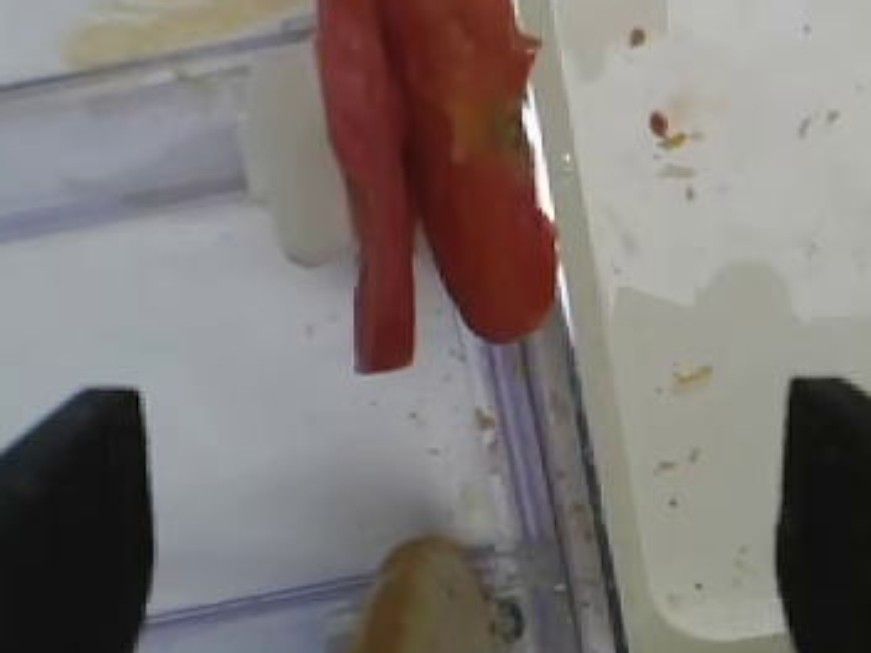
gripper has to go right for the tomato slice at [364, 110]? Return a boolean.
False

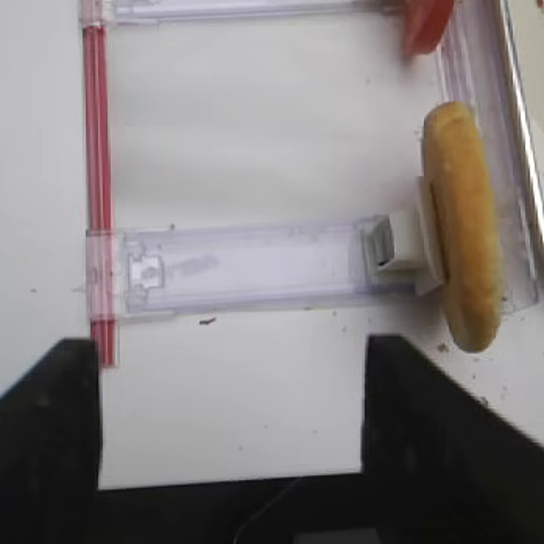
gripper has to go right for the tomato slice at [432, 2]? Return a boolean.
True

